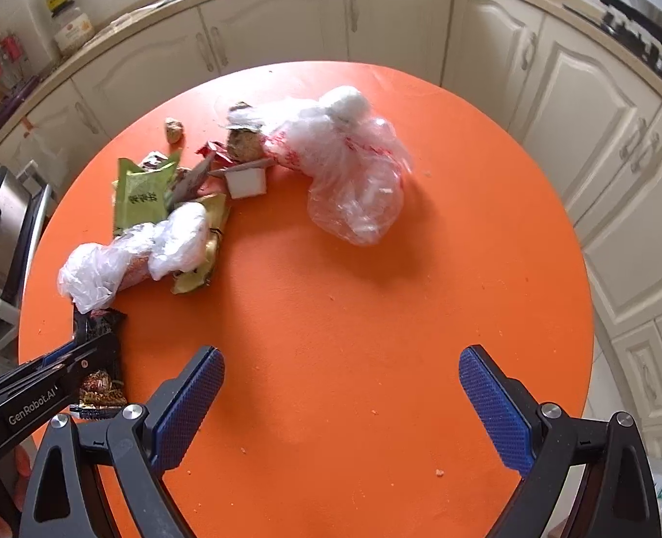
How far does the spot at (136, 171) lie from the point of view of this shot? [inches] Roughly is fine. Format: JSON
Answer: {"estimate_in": 8}
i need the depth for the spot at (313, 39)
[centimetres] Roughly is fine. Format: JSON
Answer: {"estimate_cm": 76}
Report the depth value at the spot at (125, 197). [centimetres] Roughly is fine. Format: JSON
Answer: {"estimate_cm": 19}
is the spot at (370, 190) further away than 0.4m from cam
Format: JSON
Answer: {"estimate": false}
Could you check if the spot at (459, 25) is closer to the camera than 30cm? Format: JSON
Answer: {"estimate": false}
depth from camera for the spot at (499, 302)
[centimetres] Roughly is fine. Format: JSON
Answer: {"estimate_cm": 17}
